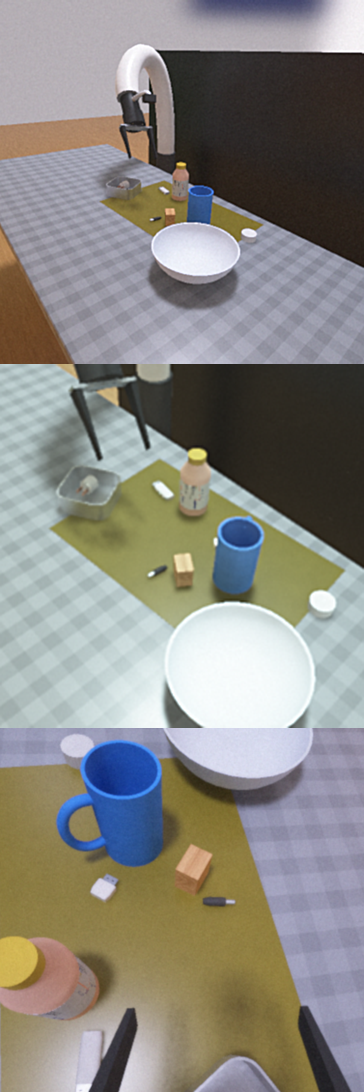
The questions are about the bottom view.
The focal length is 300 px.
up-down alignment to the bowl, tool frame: 167 mm up.
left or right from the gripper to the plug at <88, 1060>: Left.
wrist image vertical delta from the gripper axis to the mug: 82 mm up.
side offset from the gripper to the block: 23 mm left.
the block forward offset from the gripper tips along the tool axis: 180 mm.
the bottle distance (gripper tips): 115 mm.
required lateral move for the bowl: Right.
